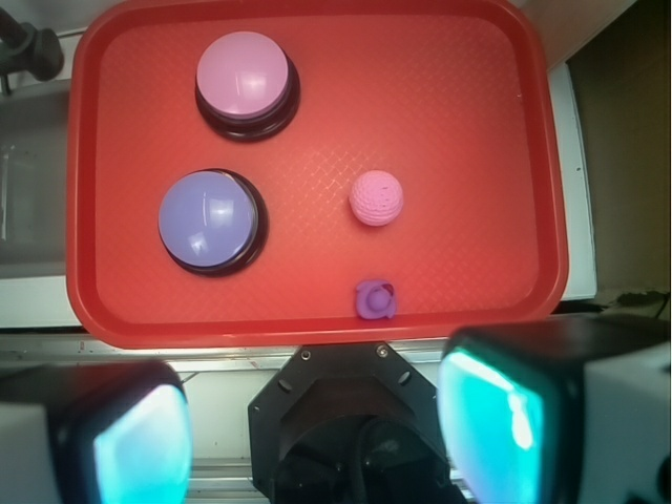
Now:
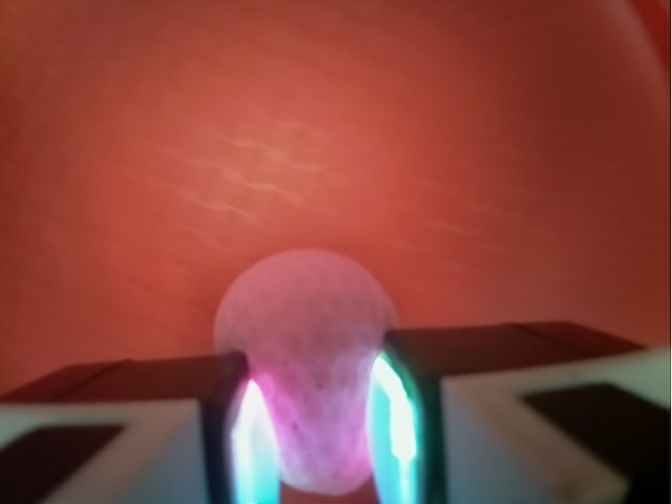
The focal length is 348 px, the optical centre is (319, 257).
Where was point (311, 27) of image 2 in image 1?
[419, 134]
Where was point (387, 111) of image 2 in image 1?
[432, 167]
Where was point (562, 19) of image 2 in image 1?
[502, 159]
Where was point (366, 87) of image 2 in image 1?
[428, 157]
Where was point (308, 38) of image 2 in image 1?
[417, 137]
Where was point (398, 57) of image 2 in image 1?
[441, 152]
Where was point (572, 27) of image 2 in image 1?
[505, 163]
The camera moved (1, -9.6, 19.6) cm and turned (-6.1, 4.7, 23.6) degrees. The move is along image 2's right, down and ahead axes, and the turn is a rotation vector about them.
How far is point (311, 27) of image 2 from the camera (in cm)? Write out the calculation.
Same point in image 1: (419, 134)
Lens distortion: too large to triangulate
Depth by eye ~ 9.1 cm
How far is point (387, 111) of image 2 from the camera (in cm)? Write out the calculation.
Same point in image 1: (432, 167)
Lens distortion: small
Corrected for the turn = (432, 167) rotated by (6.1, -4.7, -23.6) degrees = (352, 96)
Parallax in x = 352 - 387 = -35 px
Pixels from centre = 352 - 319 = 33 px
Depth = (focal length * move right - pixels from centre * move ahead) / parallax = (348 * 1 - 33 * 19.6) / (-35) = (348 - 646.8) / (-35) = -298.8 / (-35) = 8.5 cm
